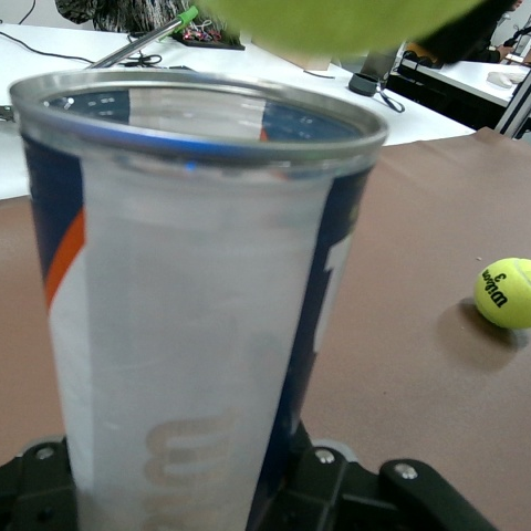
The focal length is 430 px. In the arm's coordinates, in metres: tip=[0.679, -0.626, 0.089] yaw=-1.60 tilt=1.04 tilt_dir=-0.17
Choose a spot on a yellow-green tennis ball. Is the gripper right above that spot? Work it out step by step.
Yellow-green tennis ball: at (313, 27)
Going straight down, the gripper lands at: (163, 525)
Offset right in the picture ~ 0.007 m
Offset up in the picture ~ 0.039 m
Picture right, in the arm's axes = (cos(yaw), sin(yaw)) = (cos(-1.60), sin(-1.60)) = (-0.029, -1.000)
Picture up, in the arm's axes = (-sin(yaw), cos(yaw)) = (1.000, -0.029)
Move = offset right * picture right + offset up * picture up = 0.007 * (-0.029, -1.000) + 0.039 * (1.000, -0.029) = (0.039, -0.008) m
Target = tip + move = (0.679, -0.626) + (0.039, -0.008) = (0.718, -0.634) m
Length of the move = sqrt(0.039**2 + (-0.008)**2) = 0.040 m
Lined up (within 0.02 m)? 0.040 >= 0.02, so no
